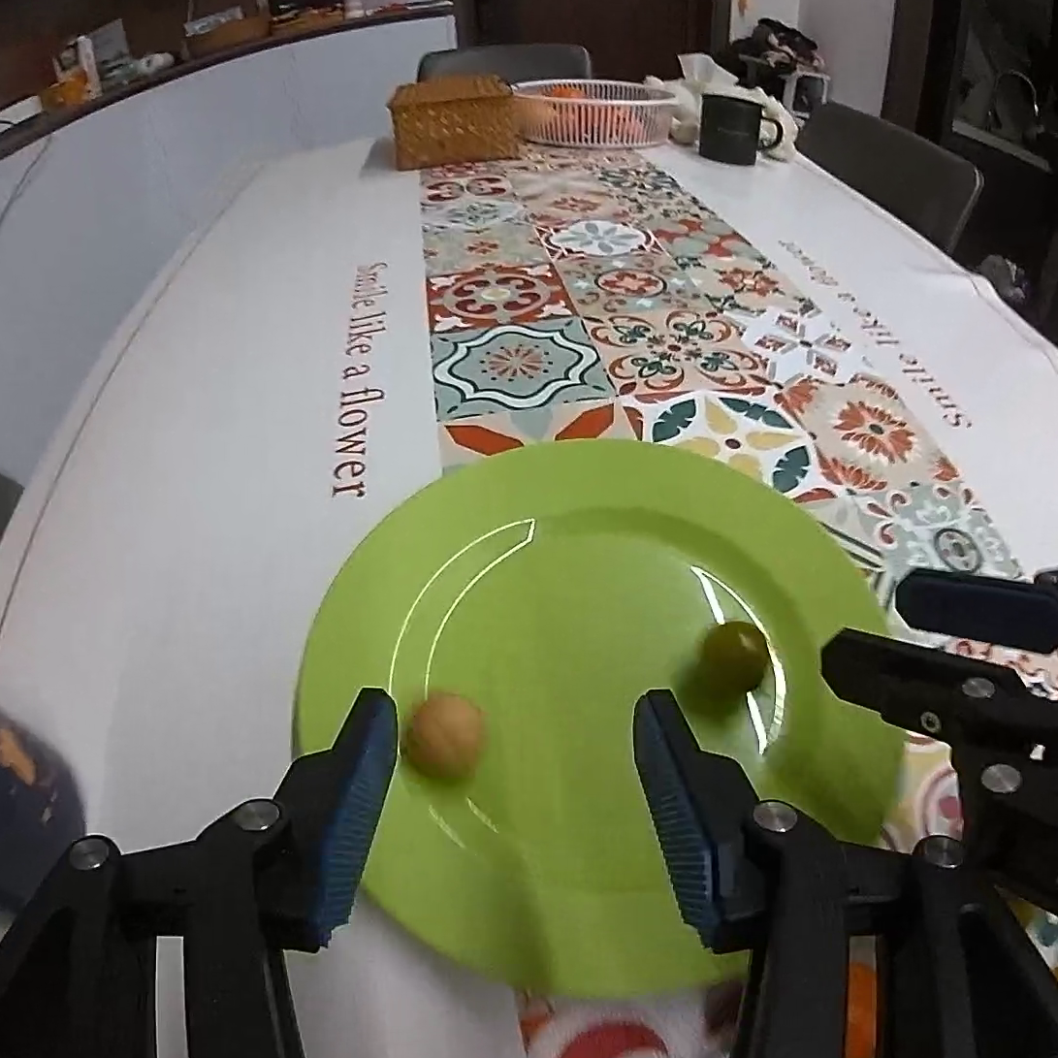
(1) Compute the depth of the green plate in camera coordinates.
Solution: It's about 23.8 cm away.
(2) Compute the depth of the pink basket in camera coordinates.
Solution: It's about 62.5 cm away.
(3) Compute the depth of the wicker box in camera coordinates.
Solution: It's about 59.4 cm away.
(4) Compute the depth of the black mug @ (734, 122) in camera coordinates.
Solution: It's about 60.3 cm away.
